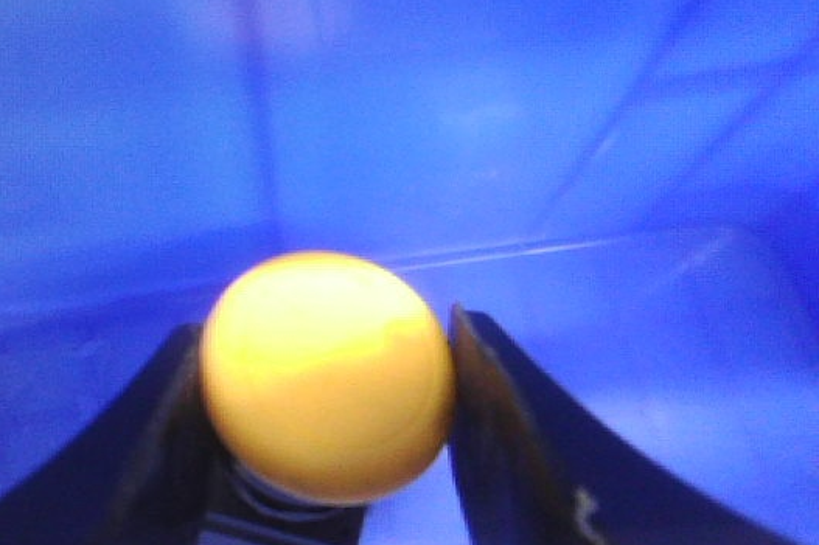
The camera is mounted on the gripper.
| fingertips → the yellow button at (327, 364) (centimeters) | 1.0 |
